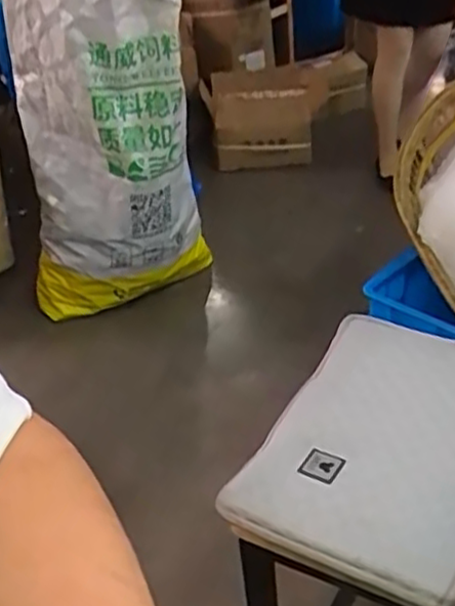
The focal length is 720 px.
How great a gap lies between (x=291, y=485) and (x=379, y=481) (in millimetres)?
85

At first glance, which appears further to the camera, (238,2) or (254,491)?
(238,2)

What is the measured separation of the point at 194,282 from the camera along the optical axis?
75.85 inches

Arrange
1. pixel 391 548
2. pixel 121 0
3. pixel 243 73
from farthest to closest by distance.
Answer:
pixel 243 73, pixel 121 0, pixel 391 548

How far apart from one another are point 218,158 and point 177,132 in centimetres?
96.0

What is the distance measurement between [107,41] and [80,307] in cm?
67.0

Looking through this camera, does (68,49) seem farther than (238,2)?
No

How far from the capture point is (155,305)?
6.281 ft

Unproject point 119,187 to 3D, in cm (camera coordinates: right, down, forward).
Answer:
(-23.5, -24.9, 161.0)

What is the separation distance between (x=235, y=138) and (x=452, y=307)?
1.50m

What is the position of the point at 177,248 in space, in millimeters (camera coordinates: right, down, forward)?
(-122, -133, 1803)

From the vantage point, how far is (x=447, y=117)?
1458 millimetres

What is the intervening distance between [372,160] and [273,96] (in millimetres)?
470

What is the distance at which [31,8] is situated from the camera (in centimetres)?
155.9

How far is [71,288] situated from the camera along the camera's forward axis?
1.85 metres

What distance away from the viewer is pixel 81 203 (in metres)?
1.70

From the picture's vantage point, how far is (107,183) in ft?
5.30

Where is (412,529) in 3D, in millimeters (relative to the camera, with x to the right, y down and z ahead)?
(165, 203, 630)

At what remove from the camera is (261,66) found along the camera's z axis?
2.79 meters

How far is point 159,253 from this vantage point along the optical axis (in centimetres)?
174.3

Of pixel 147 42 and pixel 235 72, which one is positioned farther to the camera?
pixel 235 72

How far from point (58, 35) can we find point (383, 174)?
1.40 meters

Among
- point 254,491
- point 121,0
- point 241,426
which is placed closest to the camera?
point 254,491
